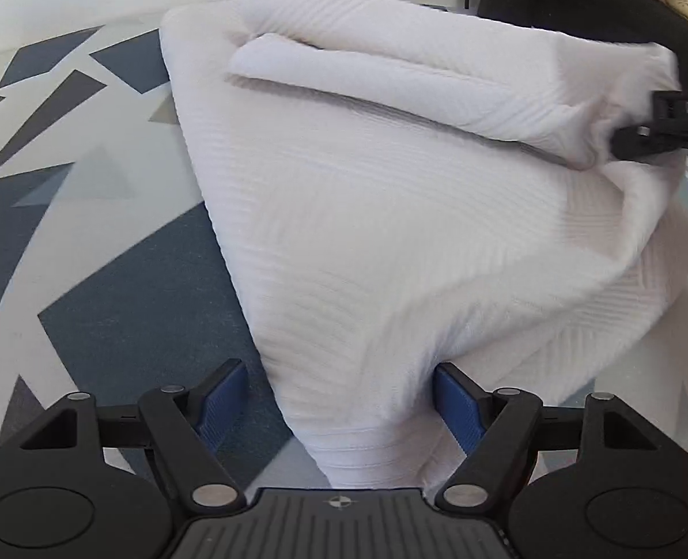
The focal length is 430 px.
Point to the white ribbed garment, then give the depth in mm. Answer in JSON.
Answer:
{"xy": [394, 209], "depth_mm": 185}

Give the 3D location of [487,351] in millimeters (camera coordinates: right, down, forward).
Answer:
(52, 26, 148)

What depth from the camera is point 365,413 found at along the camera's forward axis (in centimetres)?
12.9

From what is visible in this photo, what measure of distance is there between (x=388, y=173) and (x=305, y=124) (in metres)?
0.060

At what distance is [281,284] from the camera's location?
157 mm

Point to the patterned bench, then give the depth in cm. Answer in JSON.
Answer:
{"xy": [19, 232], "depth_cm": 19.5}

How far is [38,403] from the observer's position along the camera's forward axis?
0.144 m

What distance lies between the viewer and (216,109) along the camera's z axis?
0.235m

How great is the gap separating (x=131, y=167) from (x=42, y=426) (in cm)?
20.0

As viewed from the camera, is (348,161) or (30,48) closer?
(348,161)

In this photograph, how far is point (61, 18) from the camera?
354 millimetres

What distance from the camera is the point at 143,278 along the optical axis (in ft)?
0.623

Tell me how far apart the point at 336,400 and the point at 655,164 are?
207 millimetres

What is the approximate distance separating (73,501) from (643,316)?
22.6 cm

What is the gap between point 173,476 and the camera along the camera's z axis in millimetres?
66

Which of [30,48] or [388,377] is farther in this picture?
[30,48]

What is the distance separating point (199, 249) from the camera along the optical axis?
205 millimetres

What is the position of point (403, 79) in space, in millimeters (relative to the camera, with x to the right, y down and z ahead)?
(35, -115, 229)

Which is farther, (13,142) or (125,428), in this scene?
(13,142)
